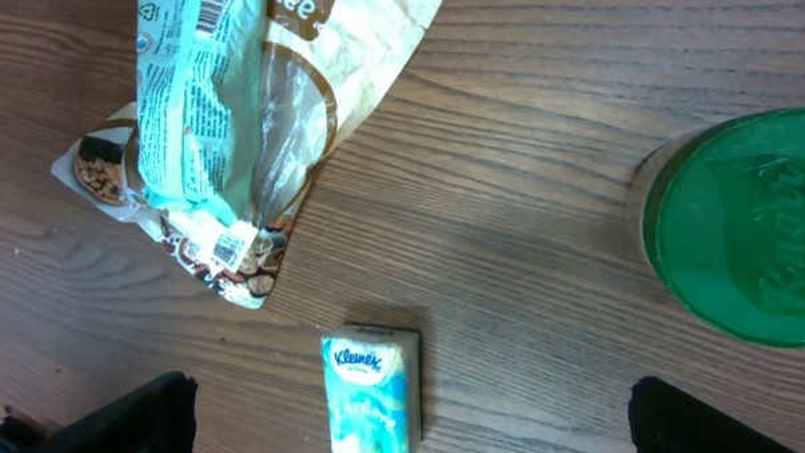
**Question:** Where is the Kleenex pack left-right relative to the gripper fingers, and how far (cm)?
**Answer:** left 2.9 centimetres

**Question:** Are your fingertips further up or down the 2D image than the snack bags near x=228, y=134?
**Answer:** down

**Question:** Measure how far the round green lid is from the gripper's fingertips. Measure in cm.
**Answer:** 10.1 centimetres

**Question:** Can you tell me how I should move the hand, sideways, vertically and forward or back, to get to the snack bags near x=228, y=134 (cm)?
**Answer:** left 9.5 centimetres; up 3.0 centimetres; forward 13.9 centimetres

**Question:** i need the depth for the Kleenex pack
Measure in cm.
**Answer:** 23.6 centimetres

